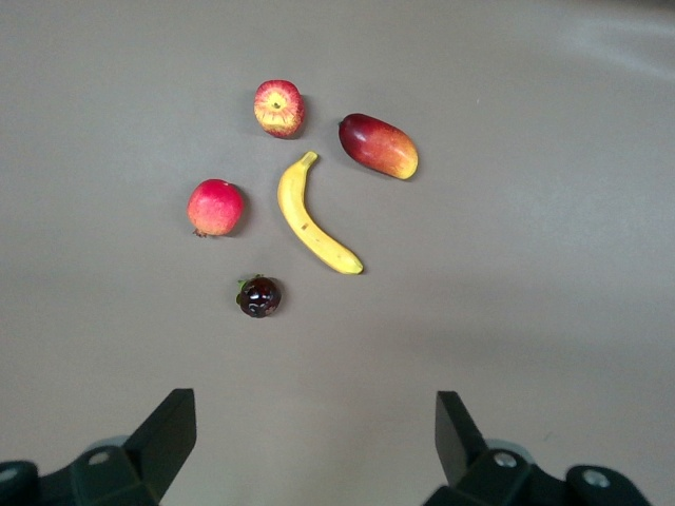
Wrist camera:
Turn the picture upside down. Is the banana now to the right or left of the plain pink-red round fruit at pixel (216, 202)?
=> left
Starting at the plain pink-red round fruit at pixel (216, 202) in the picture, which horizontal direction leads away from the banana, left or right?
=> left
